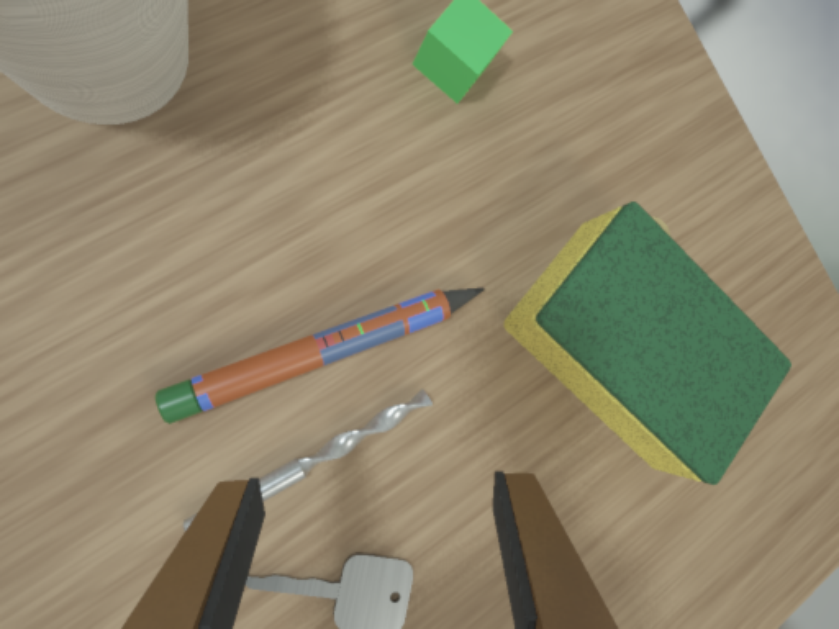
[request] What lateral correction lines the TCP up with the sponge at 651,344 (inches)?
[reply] right 3.8 inches
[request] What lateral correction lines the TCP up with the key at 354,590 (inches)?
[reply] left 0.5 inches
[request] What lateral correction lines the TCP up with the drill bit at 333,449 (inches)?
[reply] left 0.8 inches
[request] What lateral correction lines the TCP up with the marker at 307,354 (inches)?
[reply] left 1.1 inches
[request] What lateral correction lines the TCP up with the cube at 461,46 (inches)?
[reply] right 1.1 inches
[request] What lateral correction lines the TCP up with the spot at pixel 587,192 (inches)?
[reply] right 3.4 inches
